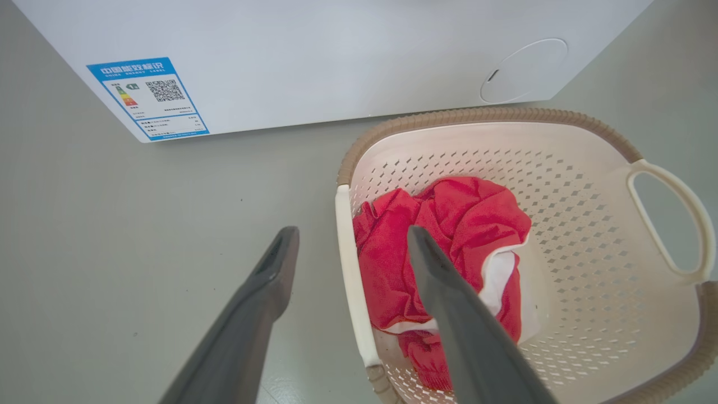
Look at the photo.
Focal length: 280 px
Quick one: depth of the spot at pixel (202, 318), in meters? 0.288
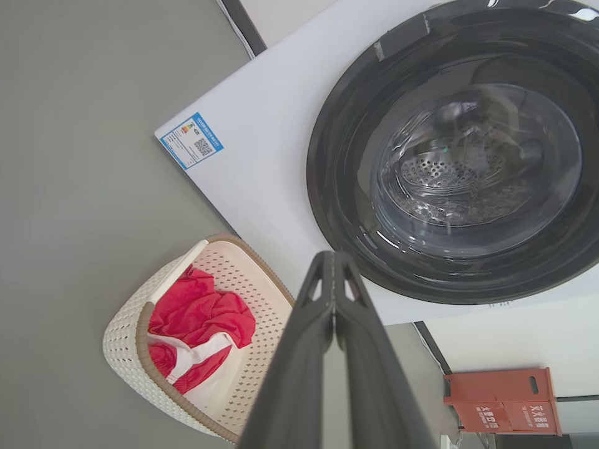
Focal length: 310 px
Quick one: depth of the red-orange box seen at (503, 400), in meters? 1.303
